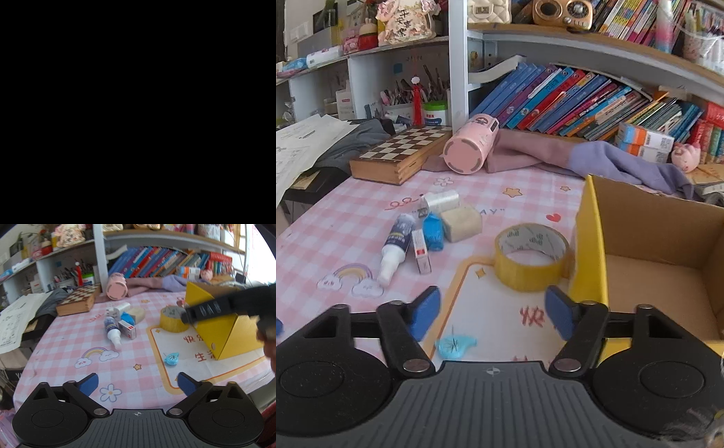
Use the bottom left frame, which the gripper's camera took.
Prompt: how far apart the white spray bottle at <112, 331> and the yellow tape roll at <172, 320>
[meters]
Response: 0.155 meters

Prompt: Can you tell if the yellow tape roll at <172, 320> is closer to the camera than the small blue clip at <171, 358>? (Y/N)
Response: N

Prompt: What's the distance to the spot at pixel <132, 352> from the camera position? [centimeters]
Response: 29.3 centimeters

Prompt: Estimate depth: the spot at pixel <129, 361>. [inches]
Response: 10.7 inches

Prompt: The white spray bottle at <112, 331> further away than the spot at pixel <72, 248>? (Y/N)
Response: N

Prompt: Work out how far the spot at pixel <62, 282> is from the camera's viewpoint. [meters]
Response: 0.666 meters

